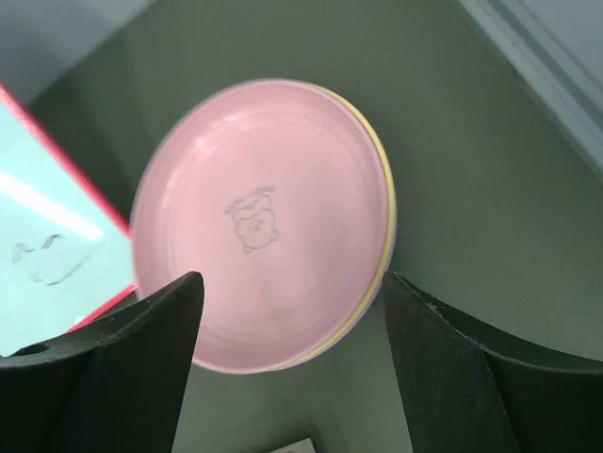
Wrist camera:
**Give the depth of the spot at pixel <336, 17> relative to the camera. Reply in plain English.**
Roughly 31.8 centimeters.

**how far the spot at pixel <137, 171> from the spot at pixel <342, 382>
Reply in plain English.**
Roughly 27.6 centimeters.

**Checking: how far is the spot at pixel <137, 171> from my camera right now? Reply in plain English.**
Maybe 36.6 centimeters.

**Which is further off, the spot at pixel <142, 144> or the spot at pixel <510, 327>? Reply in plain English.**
It's the spot at pixel <142, 144>.

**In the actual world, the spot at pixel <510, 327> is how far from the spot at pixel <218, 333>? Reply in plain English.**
Around 19.4 centimeters, point to point.

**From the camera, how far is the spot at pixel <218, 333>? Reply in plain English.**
The spot at pixel <218, 333> sits about 26.6 centimeters away.

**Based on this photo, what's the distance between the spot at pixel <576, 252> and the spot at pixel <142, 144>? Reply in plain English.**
I'd say 37.3 centimeters.

